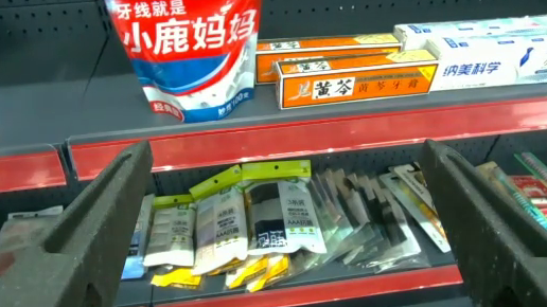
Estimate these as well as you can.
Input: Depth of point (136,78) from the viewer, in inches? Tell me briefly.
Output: Seen from the camera, point (136,78) lies at a depth of 19 in.
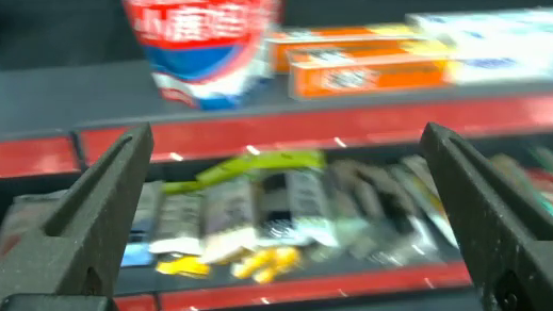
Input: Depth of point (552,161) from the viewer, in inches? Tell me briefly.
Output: Seen from the camera, point (552,161) lies at a depth of 36 in.
